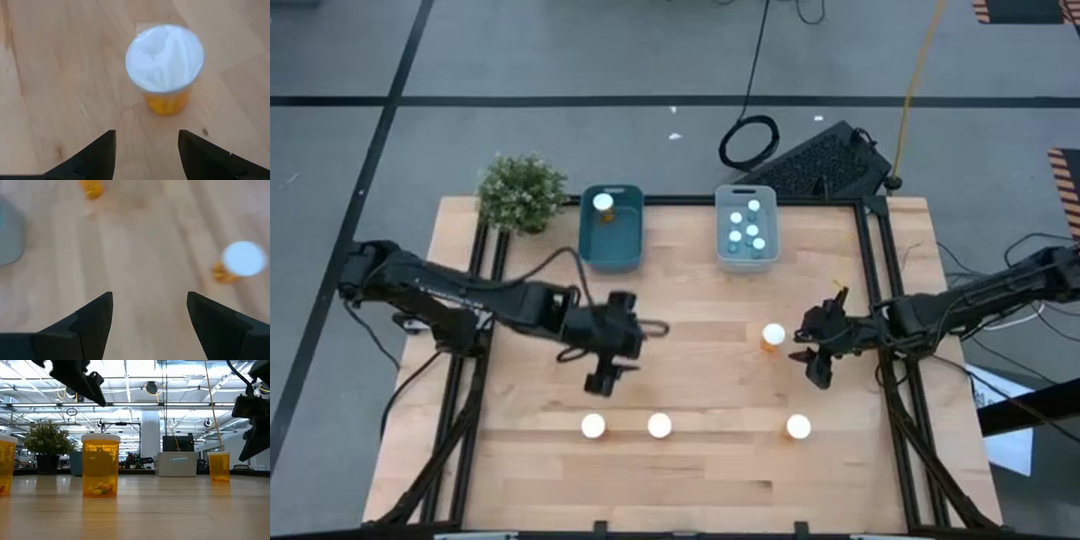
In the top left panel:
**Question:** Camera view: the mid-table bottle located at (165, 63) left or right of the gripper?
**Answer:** Right.

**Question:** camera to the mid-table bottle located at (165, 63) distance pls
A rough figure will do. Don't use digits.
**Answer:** Eleven centimetres.

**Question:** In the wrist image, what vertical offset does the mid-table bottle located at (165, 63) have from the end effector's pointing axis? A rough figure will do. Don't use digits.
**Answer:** Four centimetres up.

